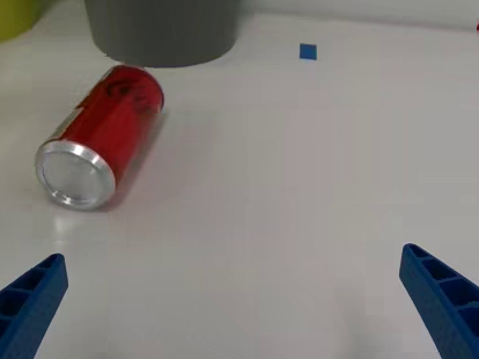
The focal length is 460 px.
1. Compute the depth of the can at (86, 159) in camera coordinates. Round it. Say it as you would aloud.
Twenty-six centimetres.
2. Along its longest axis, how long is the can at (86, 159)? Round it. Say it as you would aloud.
Eleven centimetres.
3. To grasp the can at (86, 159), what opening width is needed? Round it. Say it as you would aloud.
Five centimetres.
